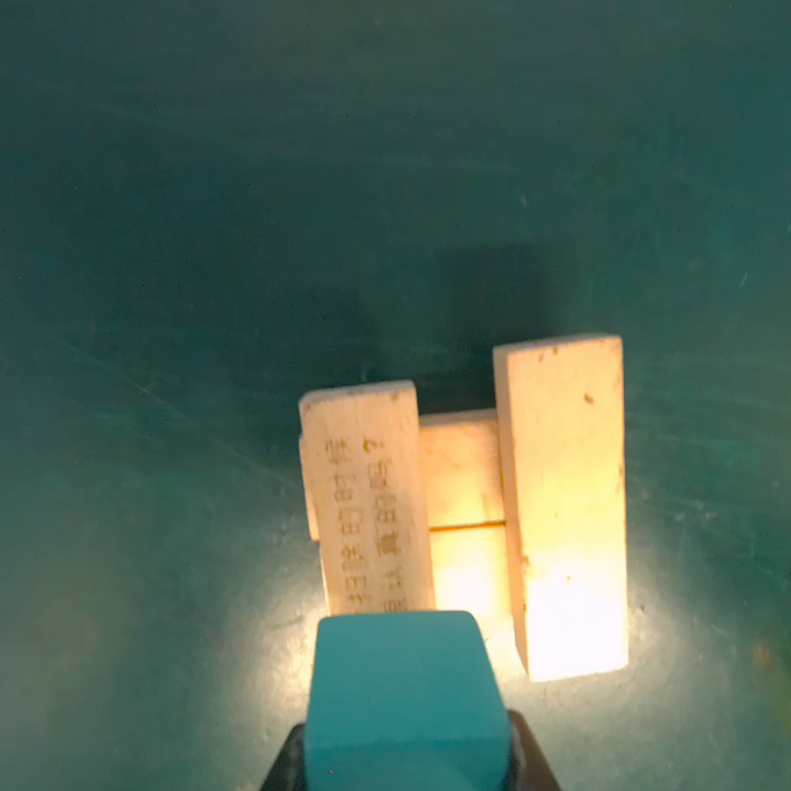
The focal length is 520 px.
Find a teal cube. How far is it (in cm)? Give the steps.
Position in the image: (405, 723)
Opposite edges: (304, 736), (510, 736)
Size in the image = 510 - 304 = 206 px
Physical size ≈ 3.0 cm
Depth = focal length * physical size / size in the image = 520 * 3.0 / 206 = 7.6 cm
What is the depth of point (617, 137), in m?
0.127
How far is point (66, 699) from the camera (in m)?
0.152
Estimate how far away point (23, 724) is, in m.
0.153
